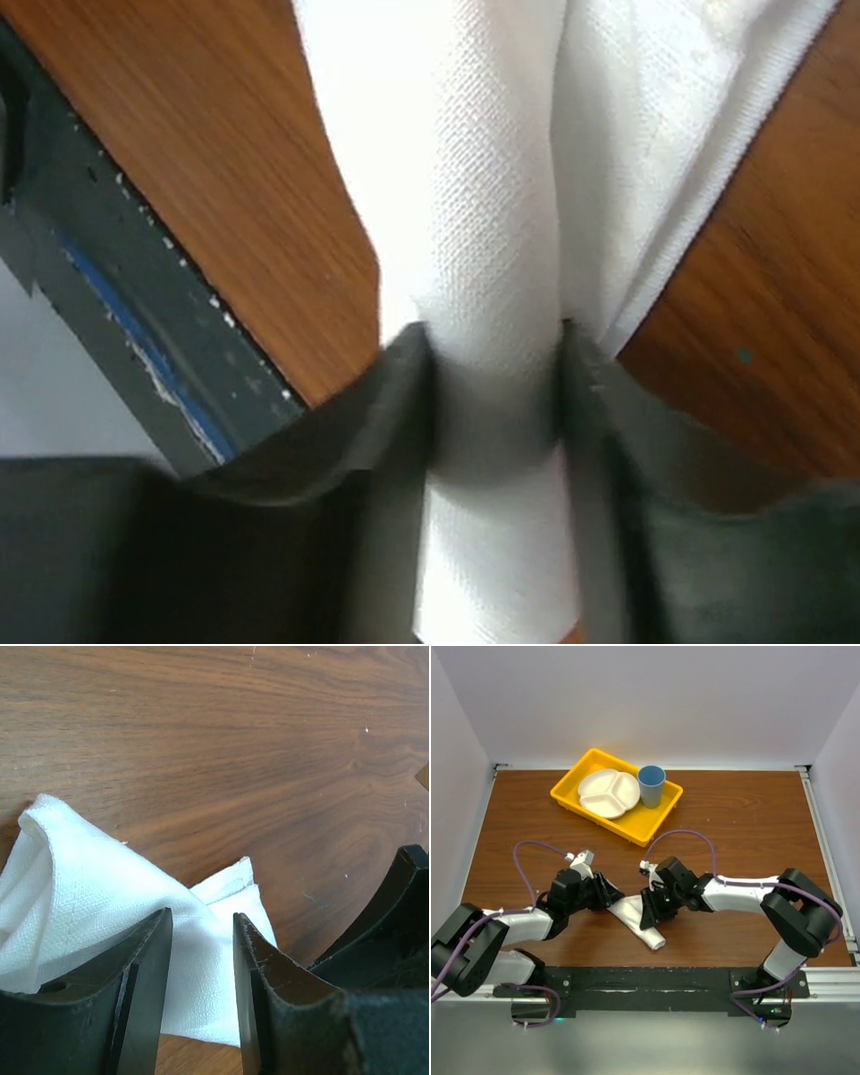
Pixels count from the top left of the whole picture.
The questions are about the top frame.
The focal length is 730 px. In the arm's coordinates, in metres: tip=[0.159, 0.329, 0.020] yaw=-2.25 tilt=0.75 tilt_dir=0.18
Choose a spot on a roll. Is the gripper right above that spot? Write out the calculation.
Roll: pixel (470, 73)
Going straight down, the gripper lands at: (532, 315)
Offset right in the picture ≈ 0.006 m, after correcting for the viewing angle (in raw pixels, the point is left of the landing spot)
Offset up in the picture ≈ 0.056 m
Picture right, in the arm's axes = (cos(yaw), sin(yaw)) = (cos(-2.25), sin(-2.25)) = (-0.628, -0.778)
Picture up, in the arm's axes = (-sin(yaw), cos(yaw)) = (0.778, -0.628)
Move = offset right × picture right + offset up × picture up = 0.006 × (-0.628, -0.778) + 0.056 × (0.778, -0.628) = (0.040, -0.040) m
Target = tip + move = (0.159, 0.329) + (0.040, -0.040) = (0.199, 0.289) m
Length of the move = √(0.040² + (-0.040)²) = 0.057 m
Lined up (within 0.02 m)? 0.057 ≥ 0.02, so no
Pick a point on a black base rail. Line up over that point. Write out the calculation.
Black base rail: pixel (82, 221)
Going straight down, the gripper lands at: (532, 315)
Offset right in the picture ≈ -0.205 m
Offset up in the picture ≈ -0.025 m, after correcting for the viewing angle (in raw pixels, the point is above the landing spot)
Picture right, in the arm's axes = (cos(yaw), sin(yaw)) = (cos(-2.25), sin(-2.25)) = (-0.628, -0.778)
Picture up, in the arm's axes = (-sin(yaw), cos(yaw)) = (0.778, -0.628)
Move = offset right × picture right + offset up × picture up = -0.205 × (-0.628, -0.778) + (-0.025) × (0.778, -0.628) = (0.109, 0.175) m
Target = tip + move = (0.159, 0.329) + (0.109, 0.175) = (0.268, 0.504) m
Length of the move = √(0.109² + 0.175²) = 0.206 m
Lined up already (within 0.02 m)? 0.206 ≥ 0.02, so no
